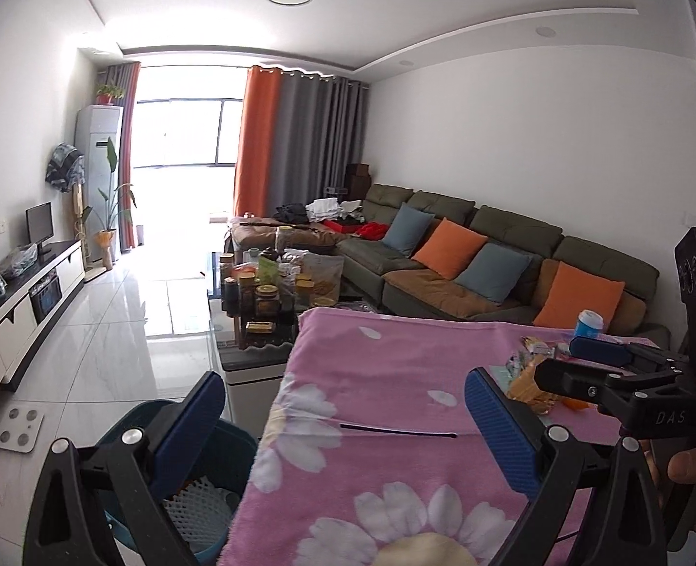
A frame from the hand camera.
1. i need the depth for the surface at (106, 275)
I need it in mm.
The depth is 2213 mm.
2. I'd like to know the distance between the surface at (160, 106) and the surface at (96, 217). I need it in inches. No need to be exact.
It comes to 77 in.
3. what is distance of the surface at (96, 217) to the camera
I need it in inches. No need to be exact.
86 in from the camera.
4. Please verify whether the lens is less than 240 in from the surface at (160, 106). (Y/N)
Y
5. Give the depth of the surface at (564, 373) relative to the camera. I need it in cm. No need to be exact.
Roughly 12 cm from the viewpoint.
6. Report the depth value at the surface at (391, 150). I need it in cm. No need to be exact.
Around 326 cm.
